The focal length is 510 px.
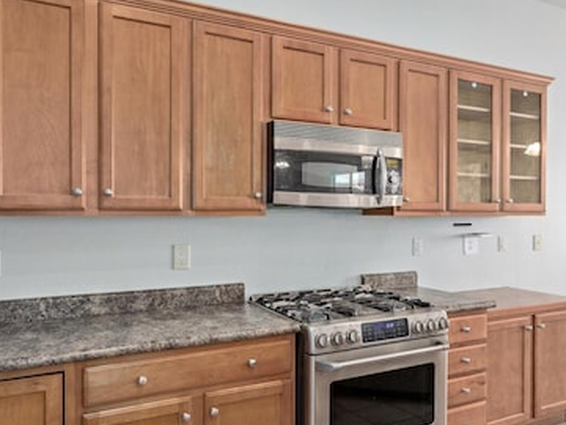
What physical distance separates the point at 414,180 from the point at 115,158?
67.4 inches

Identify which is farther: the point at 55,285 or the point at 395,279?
the point at 395,279

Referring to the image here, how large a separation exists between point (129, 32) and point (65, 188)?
2.43 ft

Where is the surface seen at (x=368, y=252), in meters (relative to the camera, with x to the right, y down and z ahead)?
(0.56, 0.26, 3.29)

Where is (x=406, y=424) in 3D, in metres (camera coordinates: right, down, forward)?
(0.61, 1.04, 2.49)

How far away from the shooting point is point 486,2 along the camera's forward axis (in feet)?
12.4

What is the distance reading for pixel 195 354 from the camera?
6.75 ft

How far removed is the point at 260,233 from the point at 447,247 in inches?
58.5

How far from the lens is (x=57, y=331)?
2.15 m

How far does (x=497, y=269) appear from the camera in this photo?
3.86m

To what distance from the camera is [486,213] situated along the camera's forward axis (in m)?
3.32

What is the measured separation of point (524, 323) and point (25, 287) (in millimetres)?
2811

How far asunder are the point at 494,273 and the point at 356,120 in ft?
6.10

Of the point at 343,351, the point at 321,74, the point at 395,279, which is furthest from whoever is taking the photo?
the point at 395,279

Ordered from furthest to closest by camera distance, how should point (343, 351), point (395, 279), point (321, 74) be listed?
point (395, 279)
point (321, 74)
point (343, 351)

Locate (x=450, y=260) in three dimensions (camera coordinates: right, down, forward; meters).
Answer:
(1.20, 0.34, 3.62)

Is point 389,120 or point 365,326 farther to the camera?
point 389,120

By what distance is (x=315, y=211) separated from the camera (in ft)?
10.1

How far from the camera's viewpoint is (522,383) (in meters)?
3.16

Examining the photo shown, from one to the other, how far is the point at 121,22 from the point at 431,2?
2.26 m

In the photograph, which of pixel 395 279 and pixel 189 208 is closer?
pixel 189 208

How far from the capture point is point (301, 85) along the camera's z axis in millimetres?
2668

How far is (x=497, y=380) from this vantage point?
305 centimetres
